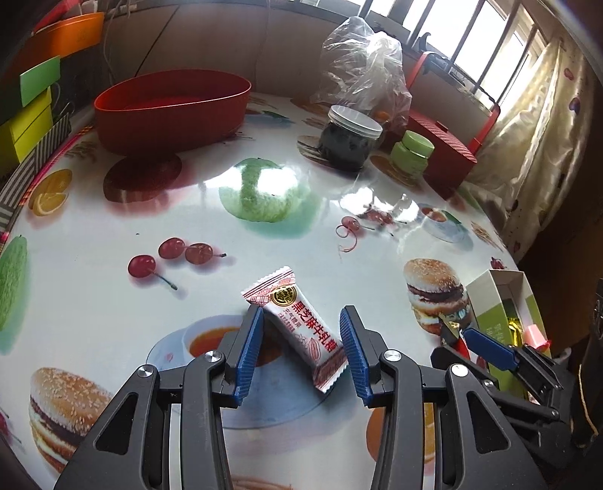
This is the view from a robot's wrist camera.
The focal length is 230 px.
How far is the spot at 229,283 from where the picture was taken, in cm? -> ~14.2 centimeters.
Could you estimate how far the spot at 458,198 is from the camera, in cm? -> ~35.2 centimeters.
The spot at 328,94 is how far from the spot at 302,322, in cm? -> ~35.0 centimeters.
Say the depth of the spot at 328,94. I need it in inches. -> ~12.1 inches.
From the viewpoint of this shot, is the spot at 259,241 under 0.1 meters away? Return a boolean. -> False
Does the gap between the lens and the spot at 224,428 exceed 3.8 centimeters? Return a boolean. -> True
